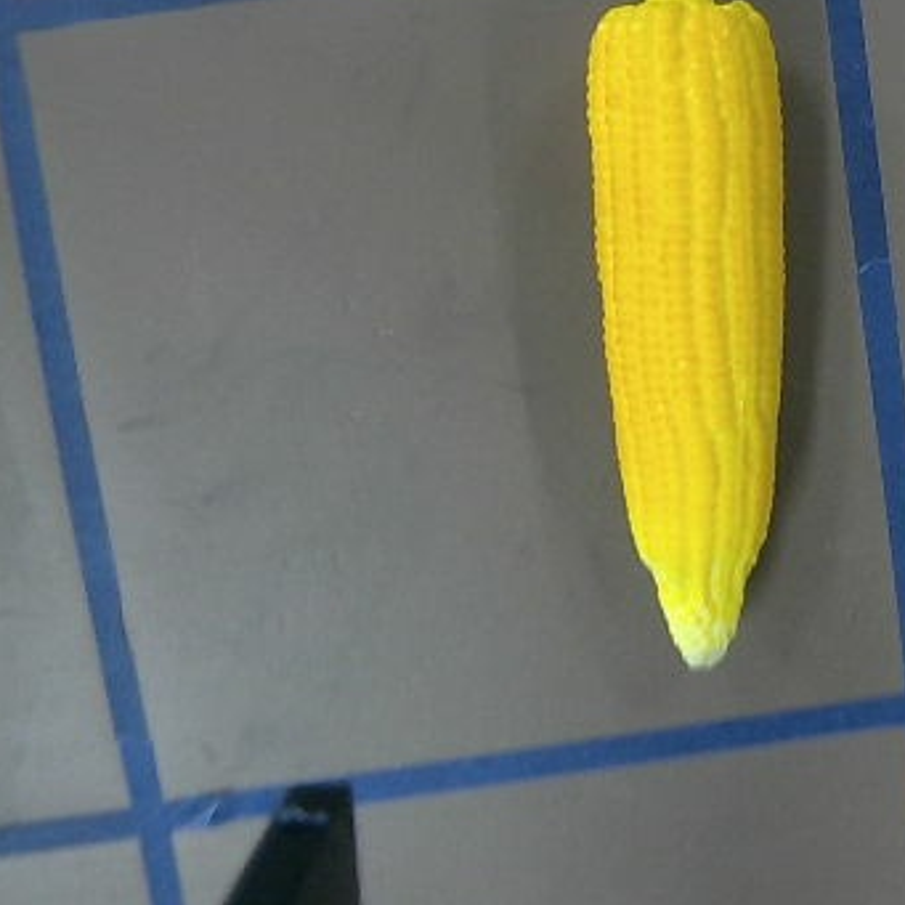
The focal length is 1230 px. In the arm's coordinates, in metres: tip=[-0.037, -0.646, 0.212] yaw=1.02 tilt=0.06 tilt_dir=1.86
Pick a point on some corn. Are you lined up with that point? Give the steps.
Corn: pixel (683, 91)
Spot straight below the gripper: (656, 542)
Offset right in the image ~ 0.009 m
Offset up in the image ~ 0.117 m
Image right, in the arm's axes = (cos(yaw), sin(yaw)) = (cos(1.02), sin(1.02)) = (0.523, 0.852)
Image up, in the arm's axes = (-sin(yaw), cos(yaw)) = (-0.852, 0.523)
Move = offset right * image right + offset up * image up = 0.009 * (0.523, 0.852) + 0.117 * (-0.852, 0.523) = (-0.095, 0.069) m
Target = tip + move = (-0.037, -0.646) + (-0.095, 0.069) = (-0.132, -0.577) m
Length of the move = sqrt((-0.095)**2 + 0.069**2) = 0.117 m
Lined up (within 0.02 m)? 0.117 >= 0.02, so no
